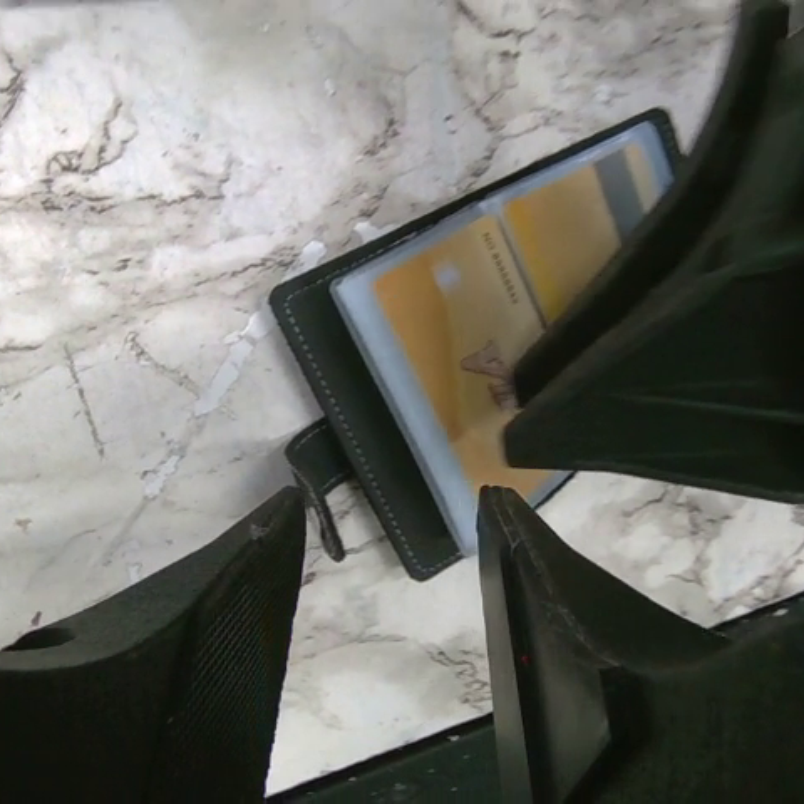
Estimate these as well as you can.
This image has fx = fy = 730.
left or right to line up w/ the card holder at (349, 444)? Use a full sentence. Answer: To bring the tool in line with the card holder at (349, 444), nudge it left.
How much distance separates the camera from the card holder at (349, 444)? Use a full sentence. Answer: Along the camera's viewing axis, the card holder at (349, 444) is 22 centimetres out.
